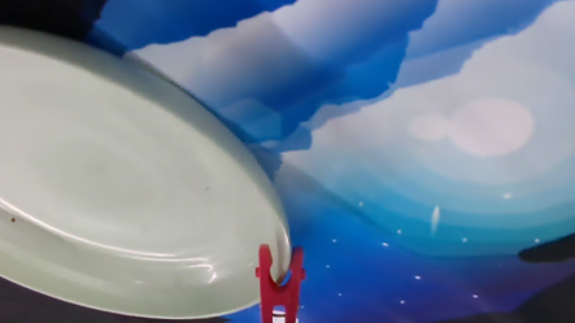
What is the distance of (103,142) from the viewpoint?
246 millimetres

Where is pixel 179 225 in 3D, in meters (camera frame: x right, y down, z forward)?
(-0.053, 0.031, 0.288)

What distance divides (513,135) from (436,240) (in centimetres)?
7.7

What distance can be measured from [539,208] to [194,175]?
0.15 metres

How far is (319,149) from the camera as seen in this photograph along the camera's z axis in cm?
24.1

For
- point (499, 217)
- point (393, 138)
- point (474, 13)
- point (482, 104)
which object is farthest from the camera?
point (499, 217)

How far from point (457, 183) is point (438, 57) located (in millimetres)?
67

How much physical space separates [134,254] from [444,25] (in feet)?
0.68

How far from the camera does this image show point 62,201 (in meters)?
0.29

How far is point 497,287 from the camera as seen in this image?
11.76 inches

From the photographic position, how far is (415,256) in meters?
0.29

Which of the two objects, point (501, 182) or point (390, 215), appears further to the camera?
point (390, 215)

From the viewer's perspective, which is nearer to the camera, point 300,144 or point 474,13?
point 474,13

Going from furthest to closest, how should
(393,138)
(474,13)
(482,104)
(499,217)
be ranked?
(499,217) > (393,138) > (482,104) > (474,13)

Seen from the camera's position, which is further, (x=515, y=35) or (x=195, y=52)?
(x=195, y=52)

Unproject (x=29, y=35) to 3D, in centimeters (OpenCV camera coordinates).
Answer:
(-8.5, -4.1, 19.6)

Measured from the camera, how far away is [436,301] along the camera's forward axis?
32.3cm

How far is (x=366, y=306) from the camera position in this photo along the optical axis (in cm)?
34.3

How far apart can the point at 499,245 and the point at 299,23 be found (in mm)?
146

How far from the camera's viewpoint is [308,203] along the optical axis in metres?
0.27

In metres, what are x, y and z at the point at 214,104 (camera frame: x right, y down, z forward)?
(-0.029, -0.022, 0.232)

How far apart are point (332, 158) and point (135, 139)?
8.2 centimetres

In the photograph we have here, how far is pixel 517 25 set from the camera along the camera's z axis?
182mm
